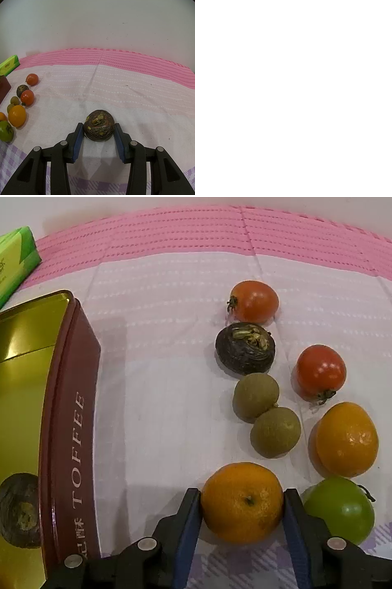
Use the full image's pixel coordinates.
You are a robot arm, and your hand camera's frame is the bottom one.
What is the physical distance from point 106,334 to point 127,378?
4.6cm

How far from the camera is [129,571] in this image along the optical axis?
0.196 feet

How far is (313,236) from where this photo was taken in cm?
25.3

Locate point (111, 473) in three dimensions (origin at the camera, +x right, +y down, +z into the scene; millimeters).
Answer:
(-48, 42, 131)

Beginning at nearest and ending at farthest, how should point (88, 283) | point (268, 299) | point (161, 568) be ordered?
point (161, 568), point (268, 299), point (88, 283)

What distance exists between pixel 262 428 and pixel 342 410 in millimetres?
44

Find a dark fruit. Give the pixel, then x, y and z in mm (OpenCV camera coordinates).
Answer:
(244, 348), at (27, -26, 142)

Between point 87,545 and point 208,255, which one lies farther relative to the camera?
point 208,255

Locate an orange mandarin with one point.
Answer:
(242, 509)

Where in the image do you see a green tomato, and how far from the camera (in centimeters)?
(339,508), 8.6 centimeters

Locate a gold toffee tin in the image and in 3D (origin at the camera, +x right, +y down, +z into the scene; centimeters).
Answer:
[71, 414], at (-6.3, 0.8, 11.7)

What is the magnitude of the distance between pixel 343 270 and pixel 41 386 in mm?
295

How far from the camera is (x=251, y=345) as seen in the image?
14.3 centimetres

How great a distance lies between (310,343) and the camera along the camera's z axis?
0.549 ft

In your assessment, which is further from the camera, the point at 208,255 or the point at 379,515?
the point at 208,255

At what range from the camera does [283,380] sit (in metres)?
0.153

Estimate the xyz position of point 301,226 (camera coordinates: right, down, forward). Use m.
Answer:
(0.123, -0.227, 0.264)

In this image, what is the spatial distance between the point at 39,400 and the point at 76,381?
0.052 meters

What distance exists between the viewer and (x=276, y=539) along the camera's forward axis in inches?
4.27

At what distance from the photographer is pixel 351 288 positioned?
202 mm

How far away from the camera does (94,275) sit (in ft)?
0.721
